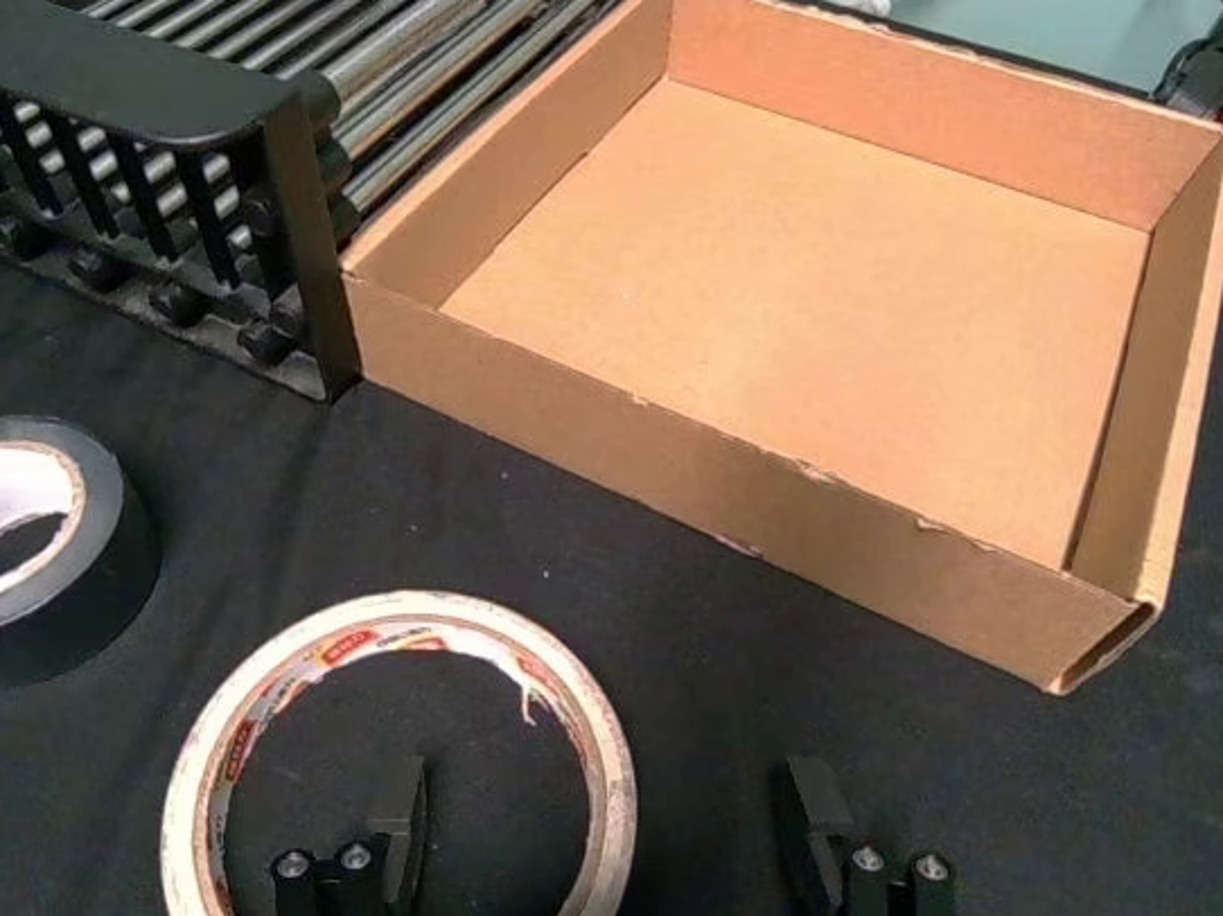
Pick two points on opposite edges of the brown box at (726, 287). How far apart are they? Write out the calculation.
Real size ≈ 20.2 cm
Edge pixels: (409, 194), (1199, 427)
Size in pixels = sqrt((1199 - 409)^2 + (427 - 194)^2) = 824 px
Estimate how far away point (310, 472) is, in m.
0.231
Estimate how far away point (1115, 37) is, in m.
0.365
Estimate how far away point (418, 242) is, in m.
0.244
